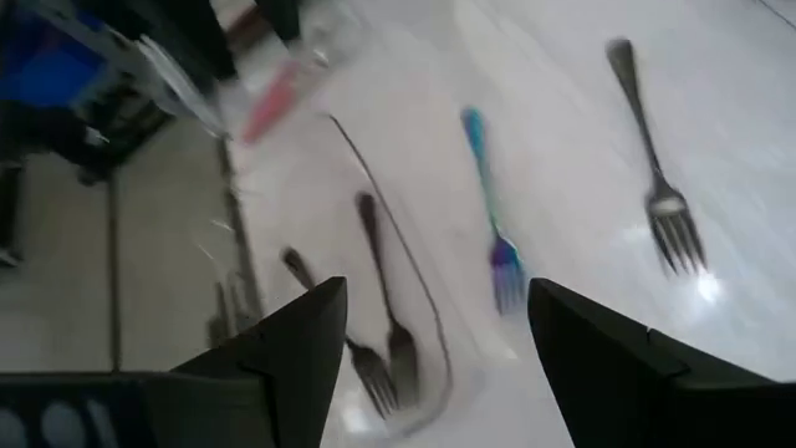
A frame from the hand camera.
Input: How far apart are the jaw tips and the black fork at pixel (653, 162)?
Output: Around 278 mm, I'd say.
